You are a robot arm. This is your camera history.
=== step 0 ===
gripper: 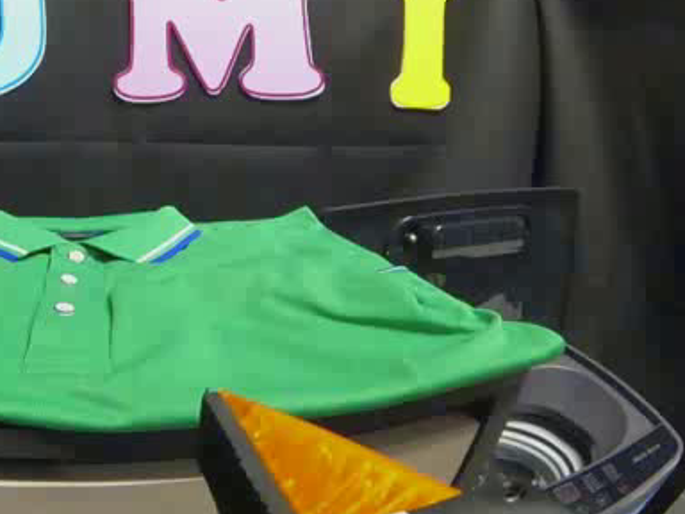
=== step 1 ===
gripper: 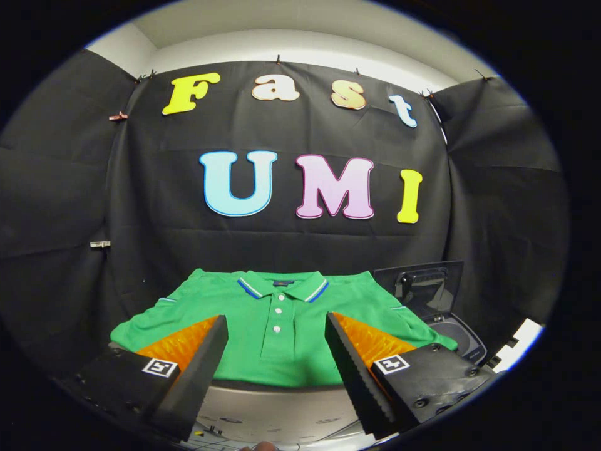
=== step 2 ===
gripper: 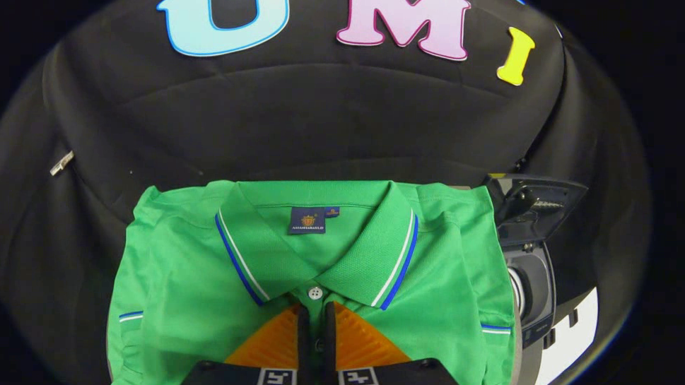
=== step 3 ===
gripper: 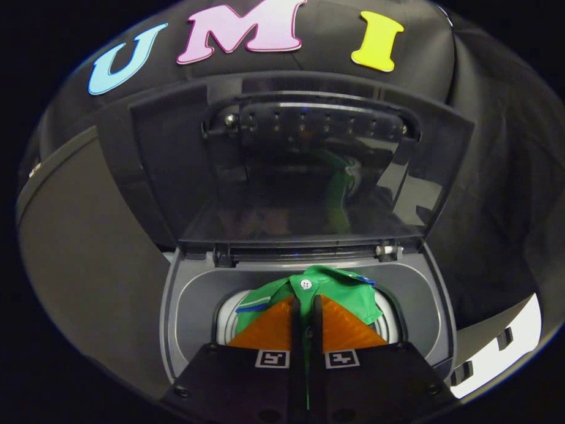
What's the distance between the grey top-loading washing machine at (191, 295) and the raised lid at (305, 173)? 22.0 centimetres
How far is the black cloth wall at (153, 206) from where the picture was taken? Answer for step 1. 72.4 centimetres
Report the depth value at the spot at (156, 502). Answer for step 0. 21.6 centimetres
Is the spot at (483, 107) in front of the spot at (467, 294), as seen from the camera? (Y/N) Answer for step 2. N
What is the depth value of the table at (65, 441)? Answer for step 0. 18.4 centimetres
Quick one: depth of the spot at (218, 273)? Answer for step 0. 31.6 centimetres
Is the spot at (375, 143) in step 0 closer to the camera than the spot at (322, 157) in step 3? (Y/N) N
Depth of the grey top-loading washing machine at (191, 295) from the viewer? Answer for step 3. 21.9 centimetres
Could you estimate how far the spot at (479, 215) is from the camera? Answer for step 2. 21.2 centimetres
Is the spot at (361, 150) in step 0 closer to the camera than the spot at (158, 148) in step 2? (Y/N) N
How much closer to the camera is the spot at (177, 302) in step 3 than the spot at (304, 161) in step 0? 80.1 centimetres
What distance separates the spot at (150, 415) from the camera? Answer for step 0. 18.8 centimetres
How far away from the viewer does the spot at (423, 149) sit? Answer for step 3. 17.0 centimetres
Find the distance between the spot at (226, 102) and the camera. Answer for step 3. 14.9 centimetres
